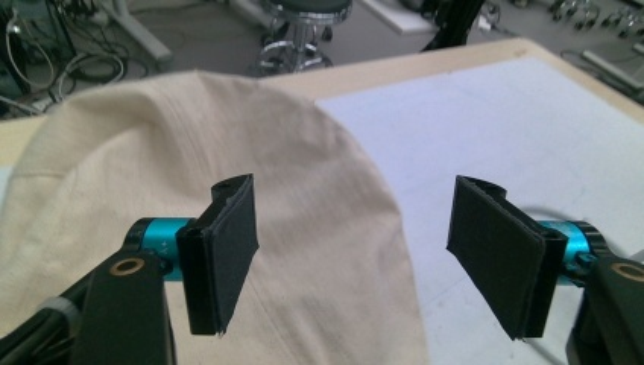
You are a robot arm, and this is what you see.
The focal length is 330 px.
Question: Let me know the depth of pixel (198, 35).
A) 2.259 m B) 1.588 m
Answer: B

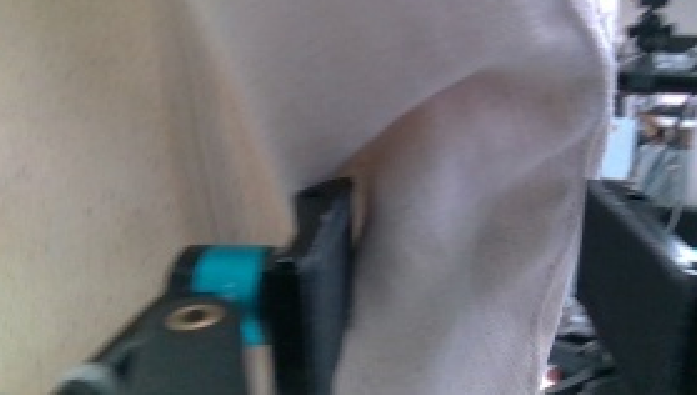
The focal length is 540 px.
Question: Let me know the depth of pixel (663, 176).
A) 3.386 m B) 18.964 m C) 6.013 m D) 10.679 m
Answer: A

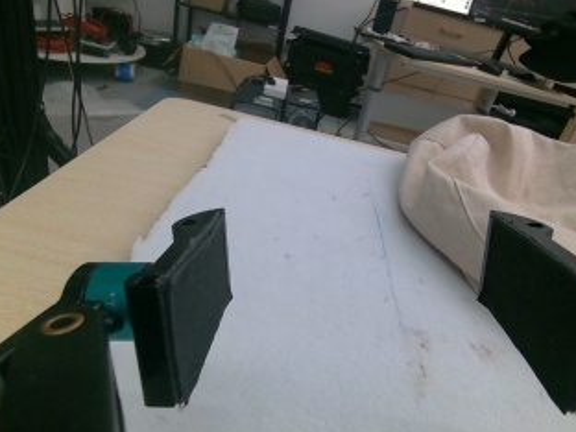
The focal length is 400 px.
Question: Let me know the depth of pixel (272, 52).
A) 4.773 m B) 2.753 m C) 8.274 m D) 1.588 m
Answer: B

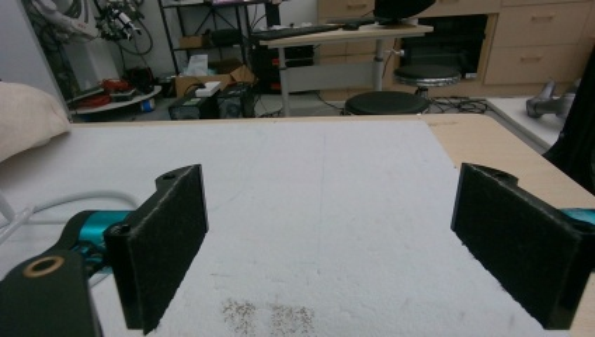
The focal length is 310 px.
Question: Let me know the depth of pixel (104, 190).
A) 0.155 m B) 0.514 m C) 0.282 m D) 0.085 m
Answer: C

